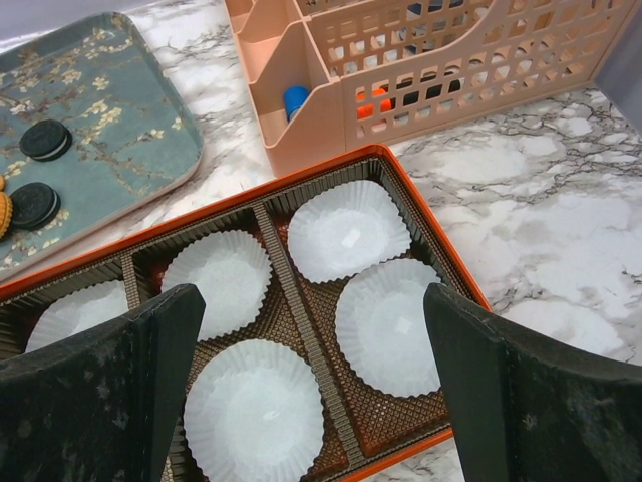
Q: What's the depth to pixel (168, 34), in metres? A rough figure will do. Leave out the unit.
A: 0.48
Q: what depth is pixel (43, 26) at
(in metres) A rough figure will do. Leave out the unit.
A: 0.51
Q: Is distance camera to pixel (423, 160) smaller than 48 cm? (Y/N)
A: Y
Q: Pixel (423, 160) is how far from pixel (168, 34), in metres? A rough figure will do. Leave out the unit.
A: 0.36
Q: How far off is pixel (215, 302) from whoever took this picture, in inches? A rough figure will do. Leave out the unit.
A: 12
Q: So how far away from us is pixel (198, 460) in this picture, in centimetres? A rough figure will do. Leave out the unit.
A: 24
